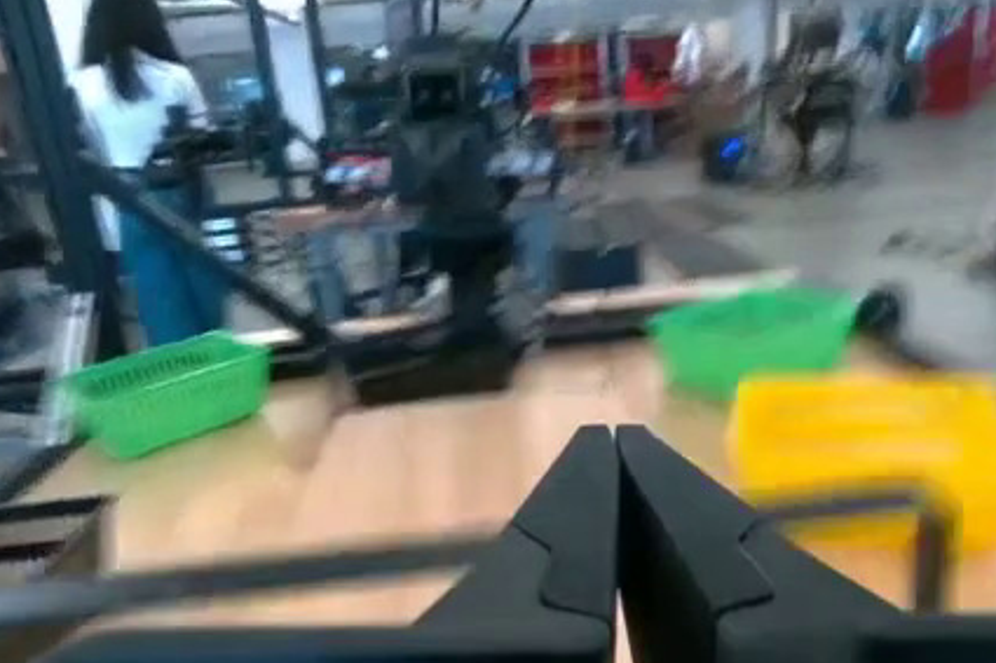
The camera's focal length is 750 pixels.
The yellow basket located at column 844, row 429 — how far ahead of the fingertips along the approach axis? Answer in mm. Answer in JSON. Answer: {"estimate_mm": 343}
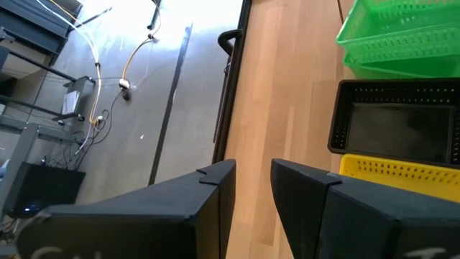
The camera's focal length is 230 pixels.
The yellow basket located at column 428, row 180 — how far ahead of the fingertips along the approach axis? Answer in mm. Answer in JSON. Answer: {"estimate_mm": 161}
